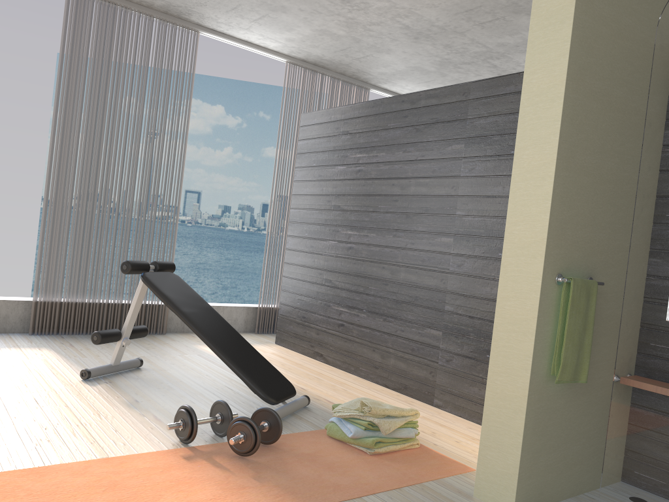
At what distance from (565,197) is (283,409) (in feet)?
5.97

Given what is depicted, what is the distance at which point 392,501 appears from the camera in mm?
2302

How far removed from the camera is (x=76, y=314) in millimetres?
4734

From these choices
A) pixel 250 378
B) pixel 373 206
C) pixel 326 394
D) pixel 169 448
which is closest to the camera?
pixel 169 448

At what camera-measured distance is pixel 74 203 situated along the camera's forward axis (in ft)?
15.3

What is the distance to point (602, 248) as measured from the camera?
254cm

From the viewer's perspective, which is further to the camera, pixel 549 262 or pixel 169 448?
pixel 169 448

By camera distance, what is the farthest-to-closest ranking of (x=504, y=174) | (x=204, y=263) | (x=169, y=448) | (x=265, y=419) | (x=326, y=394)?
1. (x=204, y=263)
2. (x=326, y=394)
3. (x=504, y=174)
4. (x=265, y=419)
5. (x=169, y=448)

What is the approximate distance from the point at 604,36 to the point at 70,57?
12.8 ft

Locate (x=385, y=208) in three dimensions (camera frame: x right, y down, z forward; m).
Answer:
(0.38, -0.32, 4.33)

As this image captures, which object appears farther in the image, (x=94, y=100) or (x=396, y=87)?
(x=396, y=87)

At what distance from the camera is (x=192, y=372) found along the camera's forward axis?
13.0ft

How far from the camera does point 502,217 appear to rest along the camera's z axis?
11.5 feet

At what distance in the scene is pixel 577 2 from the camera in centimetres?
227

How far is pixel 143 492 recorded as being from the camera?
213cm

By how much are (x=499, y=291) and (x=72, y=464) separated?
1864 millimetres

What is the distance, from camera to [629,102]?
8.46 feet

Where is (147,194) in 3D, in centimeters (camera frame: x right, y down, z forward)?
(-162, -49, 500)

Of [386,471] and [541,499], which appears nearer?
[541,499]

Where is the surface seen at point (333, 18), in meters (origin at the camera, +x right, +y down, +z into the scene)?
(-0.01, -1.85, 4.61)

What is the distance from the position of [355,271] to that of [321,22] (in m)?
2.05

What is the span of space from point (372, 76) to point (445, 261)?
2948 millimetres

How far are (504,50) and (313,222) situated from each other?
85.4 inches
